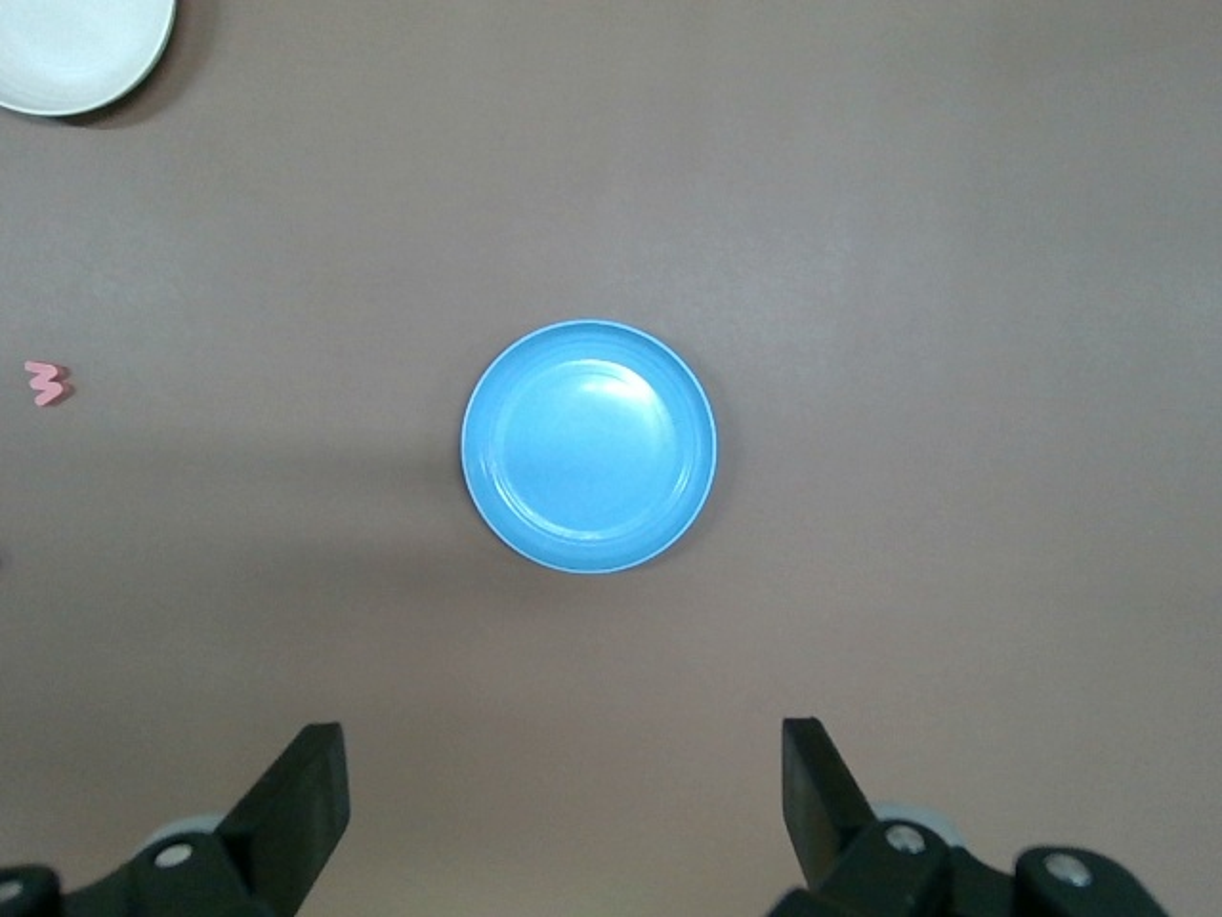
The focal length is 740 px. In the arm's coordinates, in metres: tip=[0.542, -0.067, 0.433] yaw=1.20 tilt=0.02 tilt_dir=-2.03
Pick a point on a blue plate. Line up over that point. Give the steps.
Blue plate: at (587, 446)
Where the gripper would land: (608, 474)
Offset right in the image ≈ -0.018 m
Offset up in the image ≈ 0.023 m
Image right, in the arm's axes = (cos(yaw), sin(yaw)) = (cos(1.20), sin(1.20)) = (0.362, 0.932)
Image up, in the arm's axes = (-sin(yaw), cos(yaw)) = (-0.932, 0.362)
Move = offset right · image right + offset up · image up = -0.018 · (0.362, 0.932) + 0.023 · (-0.932, 0.362) = (-0.028, -0.008) m
New position = tip + move = (0.542, -0.067) + (-0.028, -0.008) = (0.514, -0.075) m
Length of the move = √((-0.028)² + (-0.008)²) = 0.029 m
Lined up before the move (within 0.02 m)? 0.029 ≥ 0.02, so no
